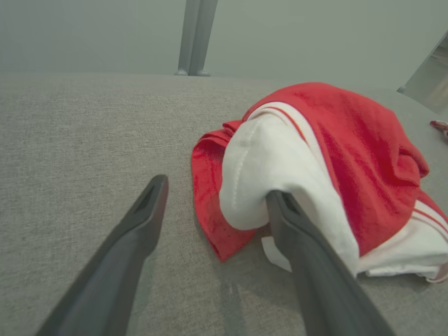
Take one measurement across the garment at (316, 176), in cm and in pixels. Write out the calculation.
Physical span ≈ 15.7 cm
Edge pixels: (192, 163), (419, 187)
Apparent span = √((419 − 192)² + (187 − 163)²) = 228 px
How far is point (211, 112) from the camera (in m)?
0.261
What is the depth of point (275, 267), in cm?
15.1
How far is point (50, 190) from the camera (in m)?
0.153
